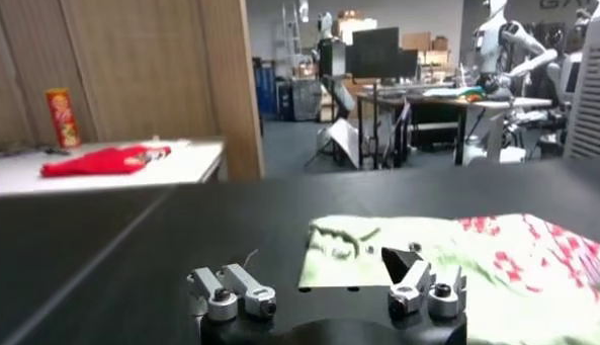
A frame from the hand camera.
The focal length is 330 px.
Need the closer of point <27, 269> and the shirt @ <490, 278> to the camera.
shirt @ <490, 278>
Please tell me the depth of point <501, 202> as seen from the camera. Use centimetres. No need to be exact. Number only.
53
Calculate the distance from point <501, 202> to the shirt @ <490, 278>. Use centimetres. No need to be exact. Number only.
28
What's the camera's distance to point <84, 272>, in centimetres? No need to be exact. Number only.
42
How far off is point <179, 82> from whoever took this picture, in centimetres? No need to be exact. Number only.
143
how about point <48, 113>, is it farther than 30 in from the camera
yes
